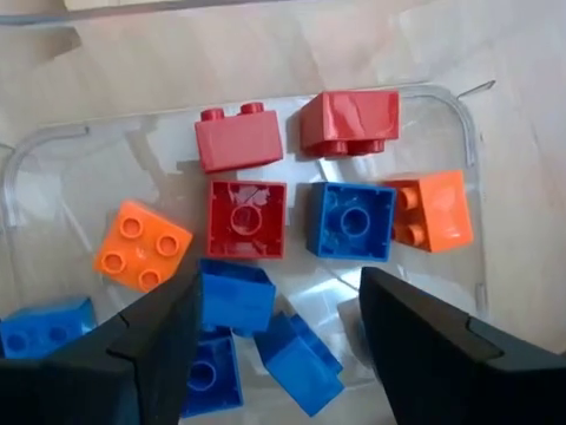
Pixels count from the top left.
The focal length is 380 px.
Suppose the small orange block seen at x=144, y=247 gets towed away from the small blue block seen at x=351, y=208. Which side of the small orange block seen at x=144, y=247 is at the front, right or left?
Options: right | left
left
If this photo were printed and then turned round through a half circle, which side would the small orange block seen at x=144, y=247 be on, left or right?
Options: left | right
right
Which is horizontally closer to the image's right edge, the red block seen at x=247, y=202 or the small blue block seen at x=351, y=208?
Options: the small blue block | the red block
the small blue block
